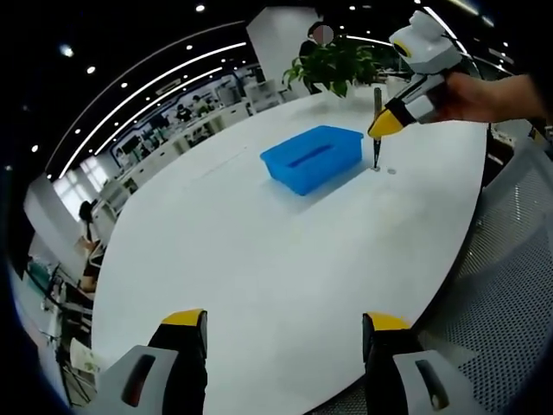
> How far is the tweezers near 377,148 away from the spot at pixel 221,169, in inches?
My estimate is 16.0 in.
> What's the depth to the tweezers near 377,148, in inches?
Depth: 8.4 in.
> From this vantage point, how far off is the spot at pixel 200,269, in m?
The depth is 0.246 m.
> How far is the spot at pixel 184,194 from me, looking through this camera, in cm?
About 45.4 cm from the camera.
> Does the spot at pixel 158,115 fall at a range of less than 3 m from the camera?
No.
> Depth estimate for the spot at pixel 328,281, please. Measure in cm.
It's 18.4 cm away.
